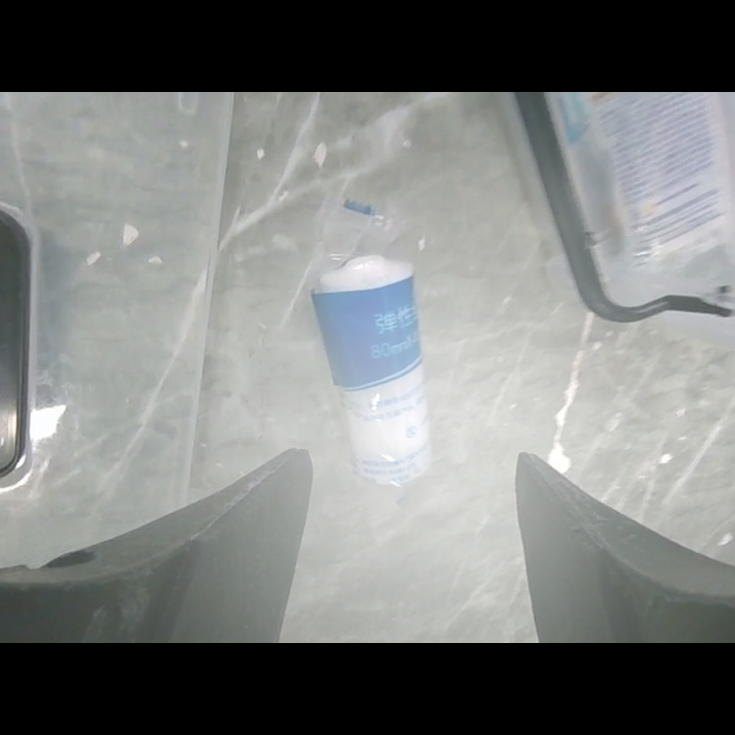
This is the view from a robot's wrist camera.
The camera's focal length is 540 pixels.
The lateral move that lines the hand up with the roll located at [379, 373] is 20 millimeters left.
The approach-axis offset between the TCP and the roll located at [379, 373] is 44 millimeters.
